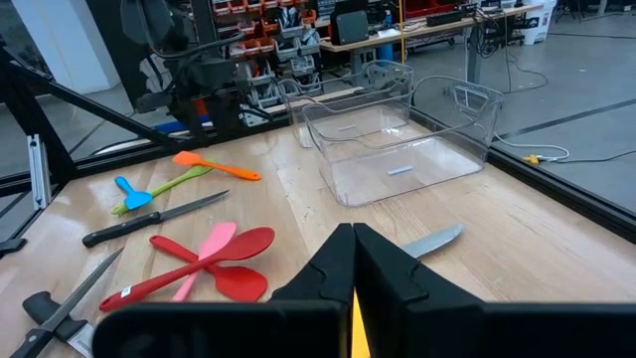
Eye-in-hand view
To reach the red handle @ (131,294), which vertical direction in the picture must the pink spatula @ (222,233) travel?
down
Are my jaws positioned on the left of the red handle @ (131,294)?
no
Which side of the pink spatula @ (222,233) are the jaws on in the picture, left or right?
right
